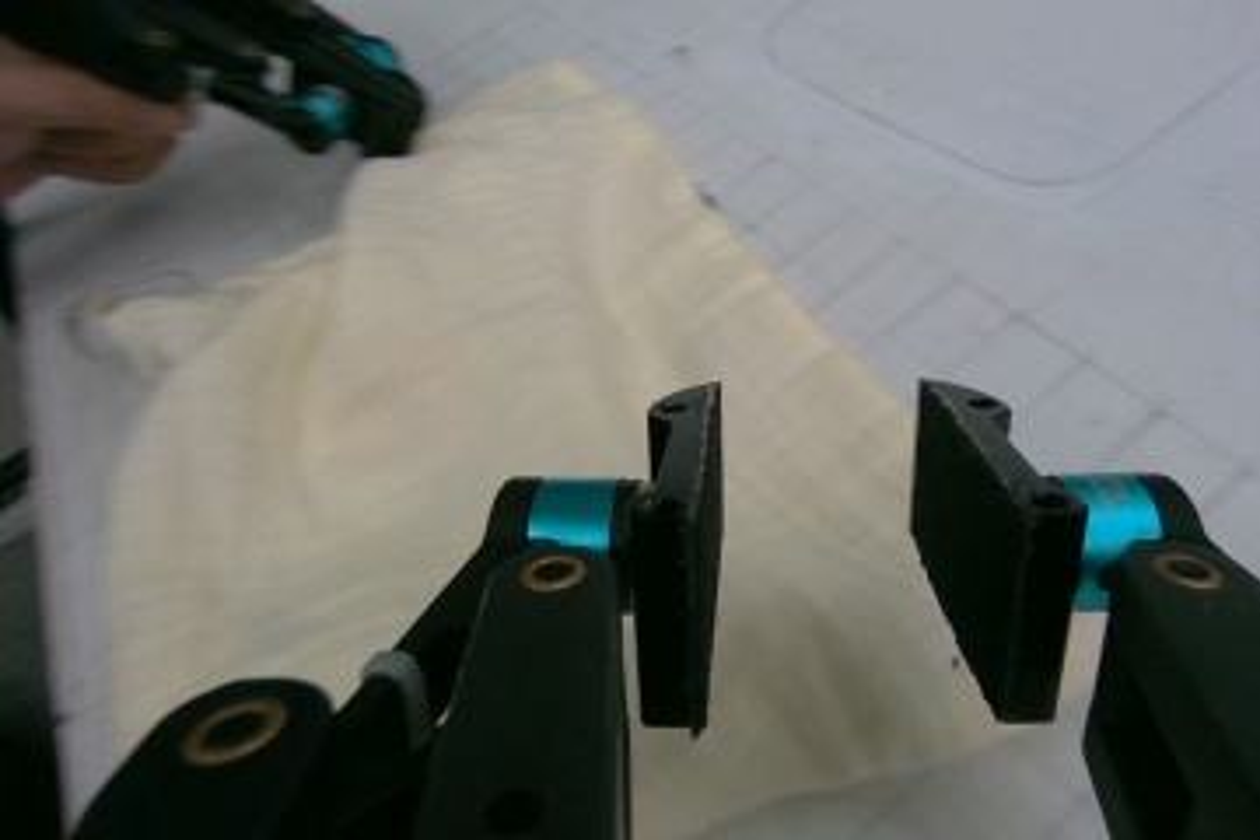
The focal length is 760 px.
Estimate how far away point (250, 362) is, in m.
0.24
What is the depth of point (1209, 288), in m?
0.17
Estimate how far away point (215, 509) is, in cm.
21.0
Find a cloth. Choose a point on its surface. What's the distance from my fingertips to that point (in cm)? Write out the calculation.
Where the fingertips would meet: pixel (801, 463), depth ≈ 11.2 cm
Cloth: pixel (446, 358), depth ≈ 22.0 cm
Ahead = object depth − fingertip depth = 22.0 − 11.2 = 10.8 cm
Right of the fingertips ≈ -9.4 cm
Down from the fingertips ≈ -2.4 cm
Straight-line distance = √(ahead² + right² + down²) = √(10.8² + (-9.4)² + (-2.4)²) = 14.5 cm
